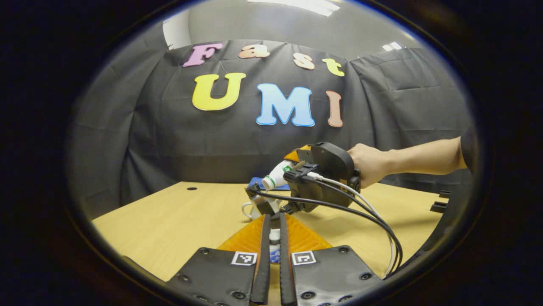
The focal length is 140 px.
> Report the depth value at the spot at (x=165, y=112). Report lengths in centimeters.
About 64.1 centimeters.
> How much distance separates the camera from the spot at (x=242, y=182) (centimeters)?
Around 80.0 centimeters.
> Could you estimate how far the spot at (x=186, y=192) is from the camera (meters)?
0.567 meters or so.
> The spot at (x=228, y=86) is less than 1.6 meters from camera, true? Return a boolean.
true
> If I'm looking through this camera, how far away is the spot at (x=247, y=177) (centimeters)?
Depth: 80.0 centimeters.
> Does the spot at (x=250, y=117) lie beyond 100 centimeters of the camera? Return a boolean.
false
